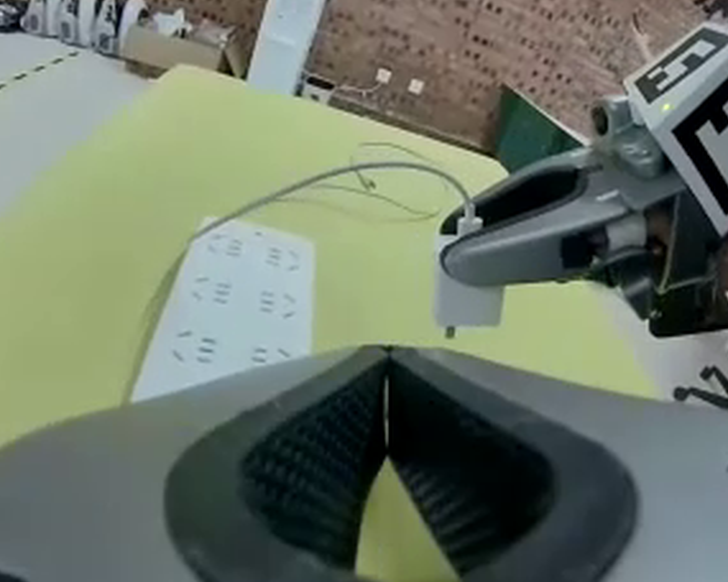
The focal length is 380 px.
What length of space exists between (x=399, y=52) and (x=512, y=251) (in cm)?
253.4

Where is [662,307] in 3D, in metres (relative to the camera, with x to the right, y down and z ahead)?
(0.166, 0.020, 0.190)

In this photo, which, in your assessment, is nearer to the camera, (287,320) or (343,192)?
(287,320)

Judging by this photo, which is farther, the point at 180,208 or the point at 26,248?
the point at 180,208

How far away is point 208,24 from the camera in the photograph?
184.1 centimetres

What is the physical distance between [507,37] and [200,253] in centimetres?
270.5

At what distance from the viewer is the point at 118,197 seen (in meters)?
0.284

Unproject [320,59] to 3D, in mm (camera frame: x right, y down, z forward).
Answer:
(-308, -1512, 2226)

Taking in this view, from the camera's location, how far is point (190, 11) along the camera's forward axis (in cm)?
195.8

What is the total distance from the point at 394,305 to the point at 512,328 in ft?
0.390

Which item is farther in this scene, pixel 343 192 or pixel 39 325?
pixel 343 192

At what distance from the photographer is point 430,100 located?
7.999 ft

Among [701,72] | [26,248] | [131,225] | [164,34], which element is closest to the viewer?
[701,72]

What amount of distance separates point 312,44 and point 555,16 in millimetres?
1719

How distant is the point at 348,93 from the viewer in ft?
7.853

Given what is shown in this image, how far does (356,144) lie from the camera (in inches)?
20.51

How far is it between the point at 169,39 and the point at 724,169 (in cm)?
244.4

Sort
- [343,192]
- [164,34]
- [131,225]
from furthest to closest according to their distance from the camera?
1. [164,34]
2. [343,192]
3. [131,225]

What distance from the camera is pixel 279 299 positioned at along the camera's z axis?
25.0 cm

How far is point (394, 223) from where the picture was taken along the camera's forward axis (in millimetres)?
415

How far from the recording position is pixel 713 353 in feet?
6.018

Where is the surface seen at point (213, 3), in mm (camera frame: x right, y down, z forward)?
(-1030, -1790, 1932)

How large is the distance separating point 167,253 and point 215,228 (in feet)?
0.138
